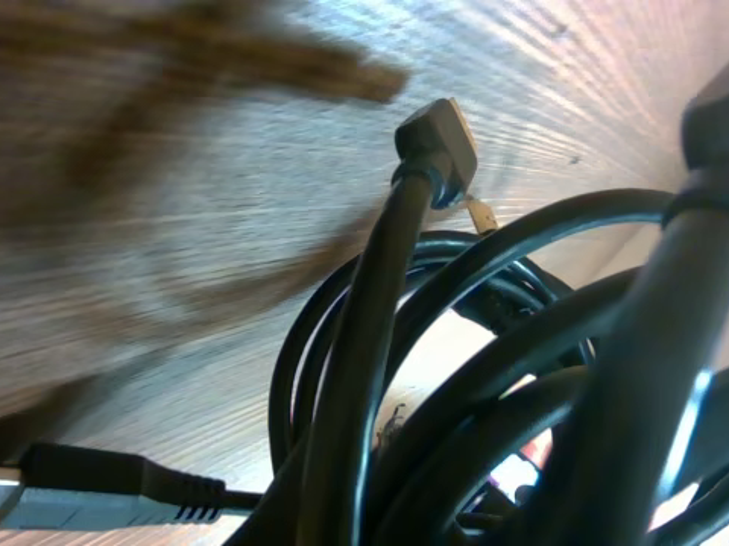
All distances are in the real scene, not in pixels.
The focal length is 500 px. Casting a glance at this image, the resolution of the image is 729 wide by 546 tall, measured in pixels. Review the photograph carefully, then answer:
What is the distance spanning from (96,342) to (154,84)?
50 millimetres

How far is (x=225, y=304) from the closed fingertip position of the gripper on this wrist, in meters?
0.042

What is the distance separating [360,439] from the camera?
6.1 centimetres

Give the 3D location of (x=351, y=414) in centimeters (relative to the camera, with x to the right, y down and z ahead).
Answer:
(-0.2, 1.8, 6.2)

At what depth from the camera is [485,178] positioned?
16.6 cm

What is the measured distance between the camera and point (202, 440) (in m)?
0.155

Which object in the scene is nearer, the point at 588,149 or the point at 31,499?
the point at 31,499

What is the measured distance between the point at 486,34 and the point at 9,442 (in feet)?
0.414

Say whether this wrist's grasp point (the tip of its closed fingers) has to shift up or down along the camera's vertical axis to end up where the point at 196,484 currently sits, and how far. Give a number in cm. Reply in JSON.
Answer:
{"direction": "down", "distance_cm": 1.7}

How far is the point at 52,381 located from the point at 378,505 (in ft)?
0.207

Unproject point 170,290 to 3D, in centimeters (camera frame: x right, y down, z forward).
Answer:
(-3.7, 0.3, 9.3)

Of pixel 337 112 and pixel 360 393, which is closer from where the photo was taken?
pixel 360 393

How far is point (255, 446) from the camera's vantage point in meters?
0.200

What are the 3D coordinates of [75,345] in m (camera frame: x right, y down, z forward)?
(-0.051, 0.013, 0.085)

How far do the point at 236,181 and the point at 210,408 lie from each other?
0.083 meters

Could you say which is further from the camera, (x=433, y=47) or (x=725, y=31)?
(x=725, y=31)

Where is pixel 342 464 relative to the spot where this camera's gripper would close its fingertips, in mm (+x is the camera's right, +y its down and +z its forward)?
(0, -11, -36)

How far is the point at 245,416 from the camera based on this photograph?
166mm

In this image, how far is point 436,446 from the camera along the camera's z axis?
7.2 centimetres

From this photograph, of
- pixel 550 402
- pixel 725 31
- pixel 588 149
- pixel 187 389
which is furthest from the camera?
pixel 725 31

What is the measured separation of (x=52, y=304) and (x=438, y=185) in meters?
0.067

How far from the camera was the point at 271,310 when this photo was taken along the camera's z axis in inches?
4.98

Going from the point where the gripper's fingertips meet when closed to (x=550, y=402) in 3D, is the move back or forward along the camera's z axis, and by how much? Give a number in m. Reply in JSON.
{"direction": "back", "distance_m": 0.021}

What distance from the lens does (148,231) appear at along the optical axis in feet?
0.258

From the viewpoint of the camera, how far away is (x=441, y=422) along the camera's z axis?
7.3 centimetres

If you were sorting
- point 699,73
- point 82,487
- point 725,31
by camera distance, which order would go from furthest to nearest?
point 699,73 > point 725,31 > point 82,487

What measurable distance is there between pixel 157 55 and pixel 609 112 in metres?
0.209
